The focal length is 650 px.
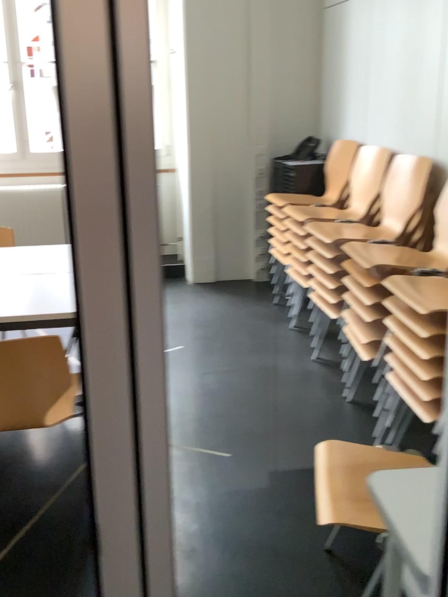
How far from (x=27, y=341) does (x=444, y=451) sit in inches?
65.0

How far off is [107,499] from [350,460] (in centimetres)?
142

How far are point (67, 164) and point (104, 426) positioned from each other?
31 centimetres

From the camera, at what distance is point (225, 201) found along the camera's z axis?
93.6 inches

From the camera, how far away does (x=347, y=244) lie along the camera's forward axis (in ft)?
8.33

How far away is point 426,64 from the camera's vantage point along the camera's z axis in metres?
3.09

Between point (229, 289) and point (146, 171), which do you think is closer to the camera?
point (146, 171)

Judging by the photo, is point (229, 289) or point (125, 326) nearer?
point (125, 326)

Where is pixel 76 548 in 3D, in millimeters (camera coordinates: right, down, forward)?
(-534, 903, 2398)

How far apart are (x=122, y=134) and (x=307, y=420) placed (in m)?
2.37

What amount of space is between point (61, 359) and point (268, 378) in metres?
0.83

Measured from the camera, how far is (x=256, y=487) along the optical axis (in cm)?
270

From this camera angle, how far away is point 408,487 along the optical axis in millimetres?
1288

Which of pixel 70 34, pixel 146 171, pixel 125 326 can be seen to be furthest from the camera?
pixel 125 326

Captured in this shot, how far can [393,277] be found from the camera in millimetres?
2455

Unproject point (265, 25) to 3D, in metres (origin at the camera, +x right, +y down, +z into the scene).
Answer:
(0.14, -0.94, 2.17)

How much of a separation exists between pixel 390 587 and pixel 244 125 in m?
1.59

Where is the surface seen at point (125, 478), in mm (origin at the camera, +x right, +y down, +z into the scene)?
(-120, 219, 804)

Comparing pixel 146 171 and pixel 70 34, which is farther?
pixel 146 171

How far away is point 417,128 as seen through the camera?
10.7ft

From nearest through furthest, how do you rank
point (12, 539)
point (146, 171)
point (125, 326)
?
point (146, 171) < point (125, 326) < point (12, 539)

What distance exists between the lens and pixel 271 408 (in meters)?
2.82

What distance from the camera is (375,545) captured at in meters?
2.26
